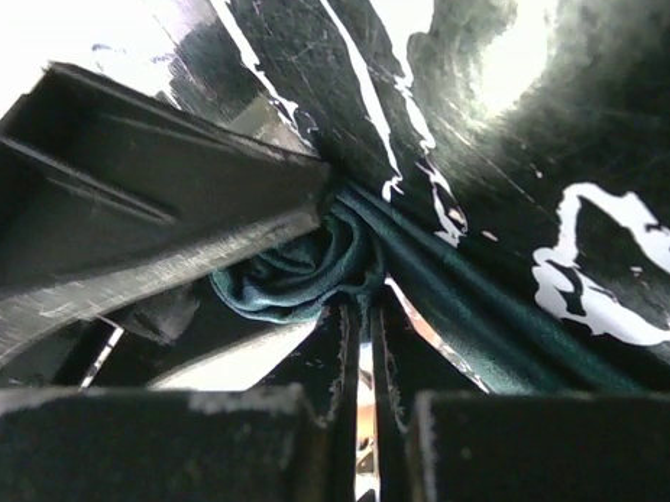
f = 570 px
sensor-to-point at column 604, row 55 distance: 4.4cm
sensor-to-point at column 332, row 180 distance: 12.2cm
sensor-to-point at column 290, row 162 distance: 12.4cm
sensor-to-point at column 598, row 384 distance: 9.6cm
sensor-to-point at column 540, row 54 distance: 4.9cm
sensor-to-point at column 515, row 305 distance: 10.5cm
